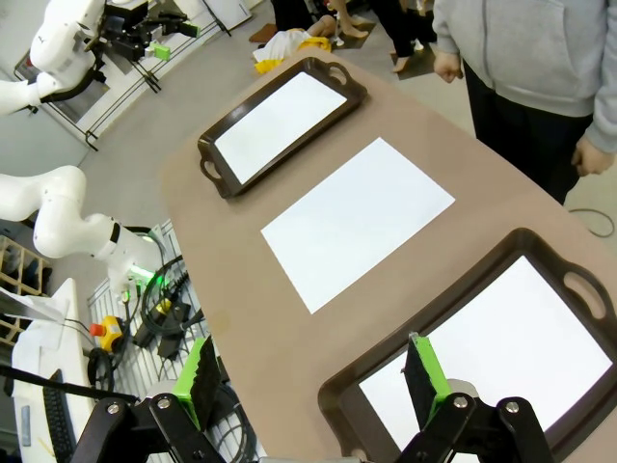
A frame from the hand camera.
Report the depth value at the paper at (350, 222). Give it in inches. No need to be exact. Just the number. 23
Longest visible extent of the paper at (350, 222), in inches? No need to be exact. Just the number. 12
